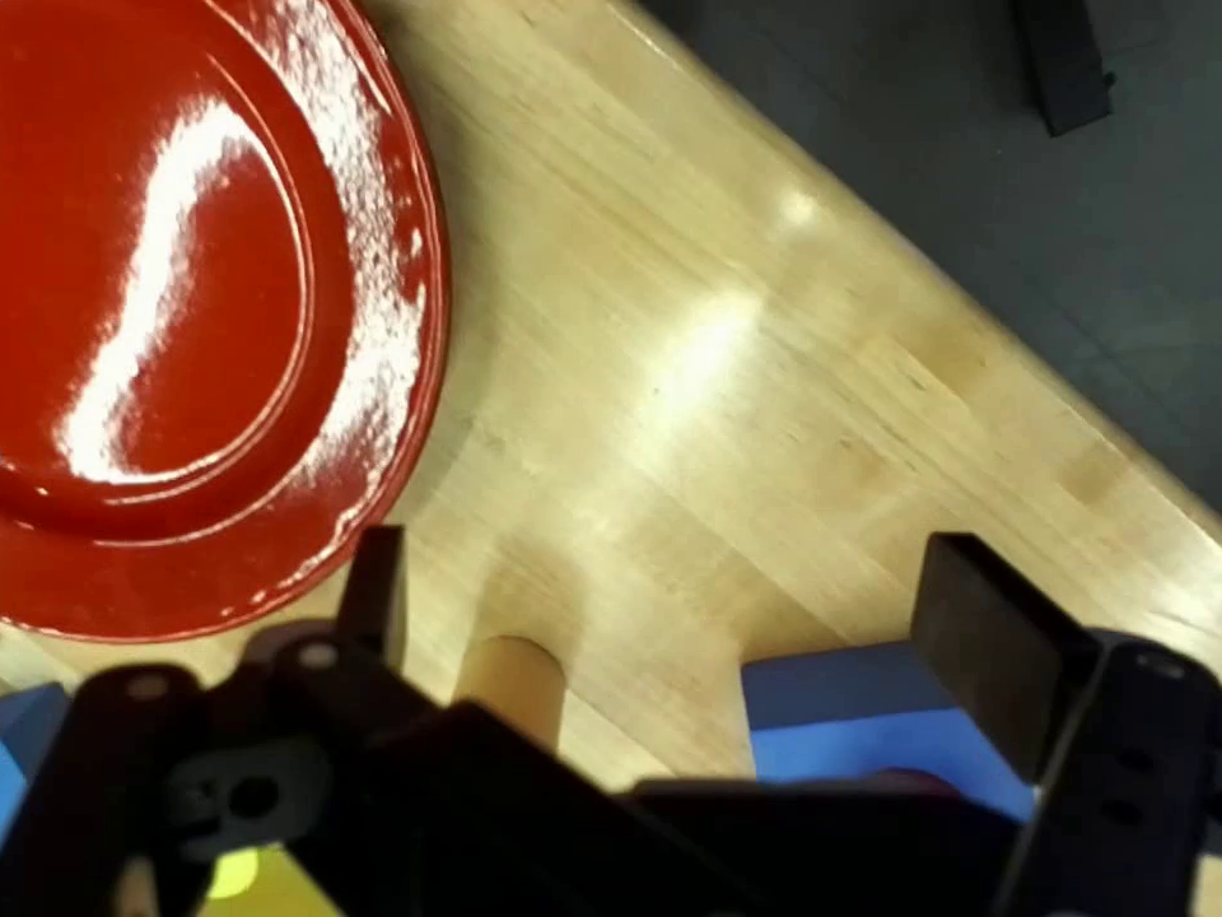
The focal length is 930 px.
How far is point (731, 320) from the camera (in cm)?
27.4
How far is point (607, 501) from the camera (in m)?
0.301
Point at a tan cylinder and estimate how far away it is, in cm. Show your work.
Location: (511, 676)
Edges: (467, 654), (561, 708)
Span in pixels = √((561 - 467)² + (708 - 654)²) = 108 px
True span ≈ 3.7 cm
Distance from the camera = focal length · true span / span in pixels = 930 · 3.7 / 108 = 31.9 cm
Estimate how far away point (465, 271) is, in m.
0.282
